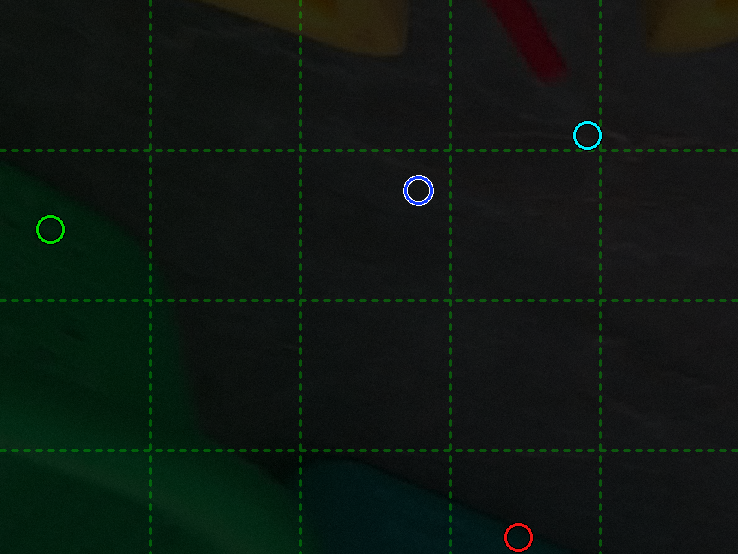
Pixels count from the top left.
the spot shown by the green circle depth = 20.6cm
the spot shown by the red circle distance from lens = 32.3cm
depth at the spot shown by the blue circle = 23.7cm
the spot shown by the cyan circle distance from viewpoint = 23.0cm
